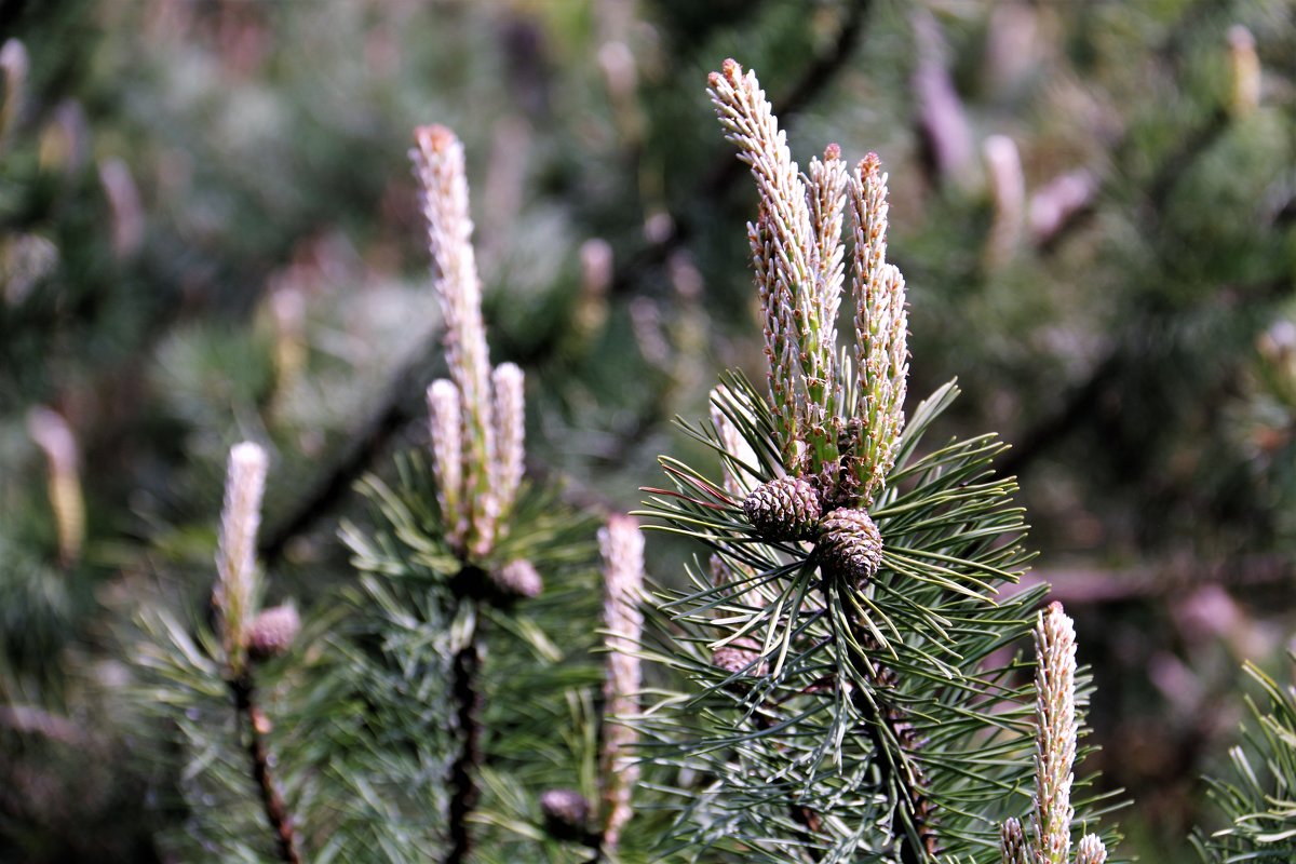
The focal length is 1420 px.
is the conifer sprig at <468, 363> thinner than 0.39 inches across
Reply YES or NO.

NO

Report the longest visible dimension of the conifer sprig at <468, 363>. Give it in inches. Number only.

4.1

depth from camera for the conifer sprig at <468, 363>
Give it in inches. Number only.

13.5

